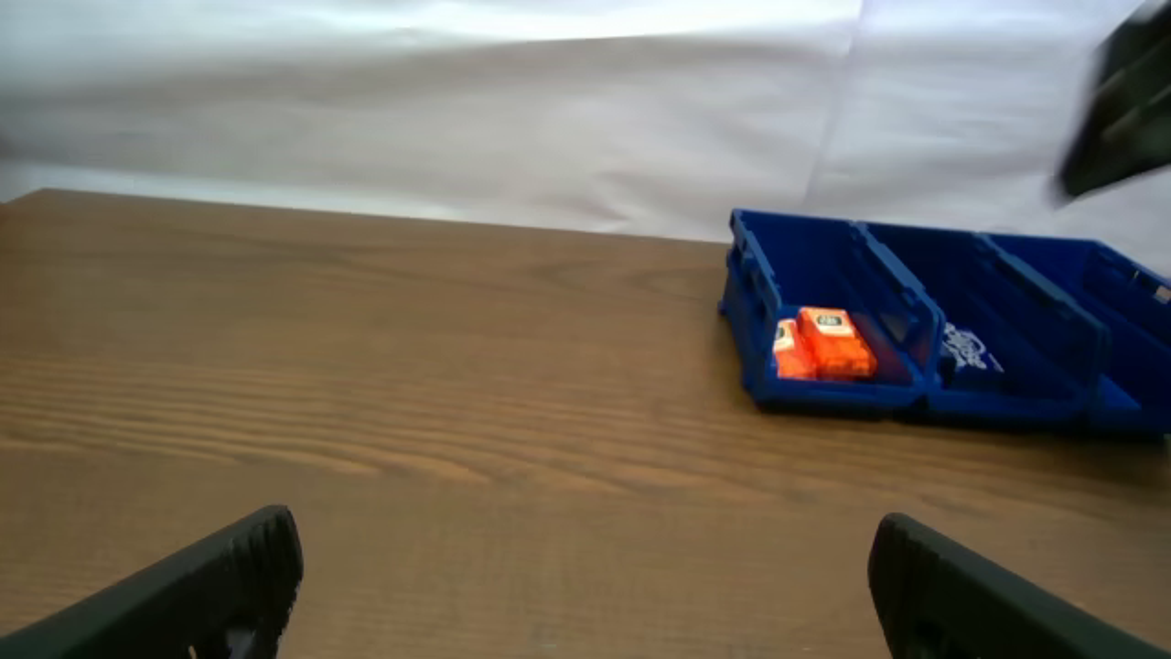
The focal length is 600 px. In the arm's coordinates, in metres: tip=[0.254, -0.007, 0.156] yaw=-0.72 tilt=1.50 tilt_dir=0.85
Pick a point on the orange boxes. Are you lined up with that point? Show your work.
Orange boxes: at (824, 345)
Where the gripper would land if lowered vertically: below the picture
Gap right in the picture: about 0.162 m
Gap up in the picture: about 0.283 m
Picture right, in the arm's axes = (cos(yaw), sin(yaw)) = (cos(-0.72), sin(-0.72)) = (0.752, -0.659)
Picture up, in the arm's axes = (-sin(yaw), cos(yaw)) = (0.659, 0.752)
Move = gap right * picture right + gap up * picture up = 0.162 * (0.752, -0.659) + 0.283 * (0.659, 0.752) = (0.308, 0.106) m
Goal = tip + move = (0.254, -0.007) + (0.308, 0.106) = (0.562, 0.099) m
Distance to move = sqrt(0.308^2 + 0.106^2) = 0.326 m
Lined up (within 0.02 m)? 0.326 >= 0.02, so no
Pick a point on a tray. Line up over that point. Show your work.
Tray: at (741, 295)
Where the gripper would land if lowered vertically: below the picture
Gap right in the picture: about 0.112 m
Gap up in the picture: about 0.331 m
Picture right, in the arm's axes = (cos(yaw), sin(yaw)) = (cos(-0.72), sin(-0.72)) = (0.752, -0.659)
Picture up, in the arm's axes = (-sin(yaw), cos(yaw)) = (0.659, 0.752)
Move = gap right * picture right + gap up * picture up = 0.112 * (0.752, -0.659) + 0.331 * (0.659, 0.752) = (0.302, 0.175) m
Goal = tip + move = (0.254, -0.007) + (0.302, 0.175) = (0.556, 0.168) m
Distance to move = sqrt(0.302^2 + 0.175^2) = 0.349 m
Lined up to begin with (within 0.02 m)? 0.349 >= 0.02, so no
